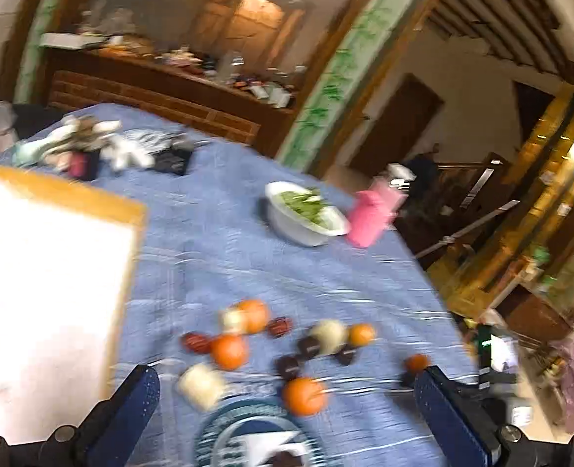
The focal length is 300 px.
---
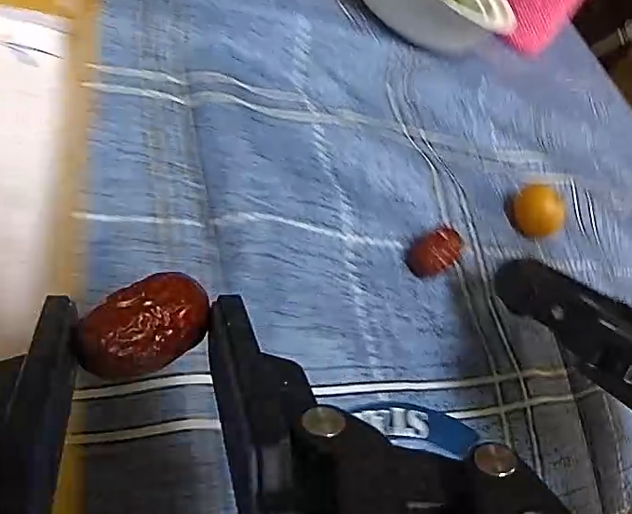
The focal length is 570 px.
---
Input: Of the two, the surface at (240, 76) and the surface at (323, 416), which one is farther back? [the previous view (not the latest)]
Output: The surface at (240, 76).
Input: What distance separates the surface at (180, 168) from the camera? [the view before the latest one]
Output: Its depth is about 48.8 cm.
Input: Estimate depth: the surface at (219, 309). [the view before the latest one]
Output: About 29.7 cm.
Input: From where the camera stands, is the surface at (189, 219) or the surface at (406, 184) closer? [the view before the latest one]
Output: The surface at (189, 219) is nearer the lens.
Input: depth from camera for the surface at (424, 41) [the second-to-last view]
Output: 331.8 cm from the camera.
